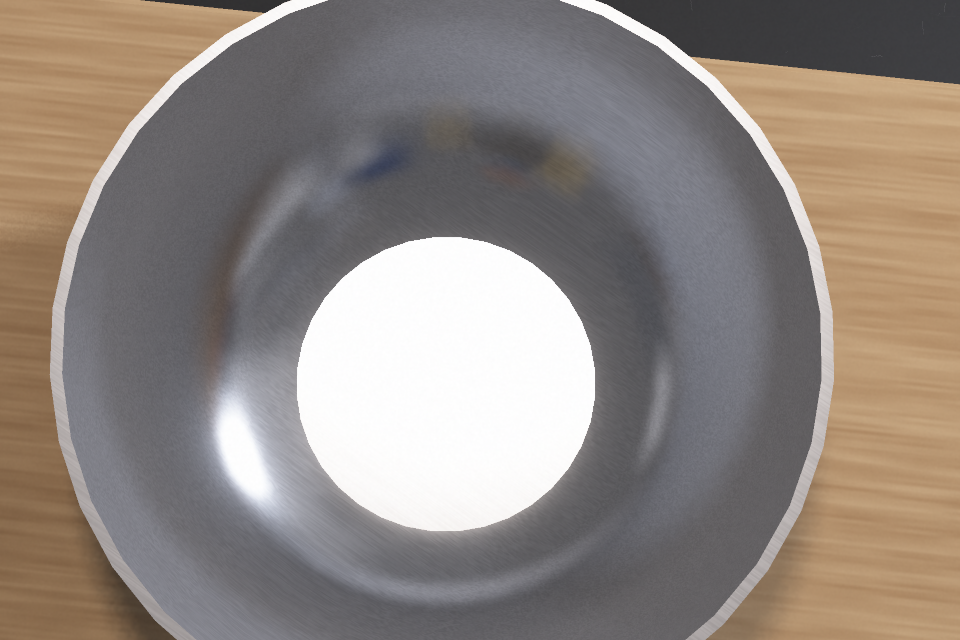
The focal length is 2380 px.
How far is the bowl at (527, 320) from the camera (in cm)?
57.7
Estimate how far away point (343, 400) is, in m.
0.630
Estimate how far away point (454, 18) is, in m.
0.606
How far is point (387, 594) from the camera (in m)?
0.612
